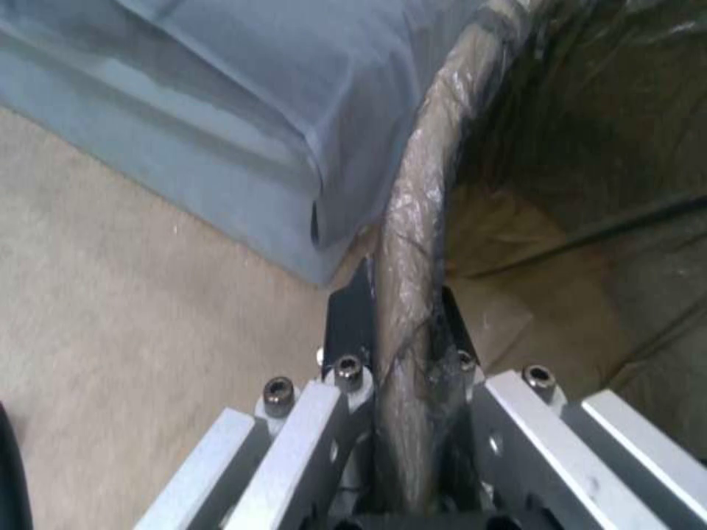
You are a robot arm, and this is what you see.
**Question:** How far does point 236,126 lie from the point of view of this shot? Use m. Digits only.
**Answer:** 0.356

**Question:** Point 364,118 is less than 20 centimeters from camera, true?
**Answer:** Nope.

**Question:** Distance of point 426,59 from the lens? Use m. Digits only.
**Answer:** 0.373

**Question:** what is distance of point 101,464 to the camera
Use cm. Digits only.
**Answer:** 39.3

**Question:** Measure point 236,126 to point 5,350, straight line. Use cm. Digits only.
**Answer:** 38.4

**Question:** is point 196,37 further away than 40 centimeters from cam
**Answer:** Nope.

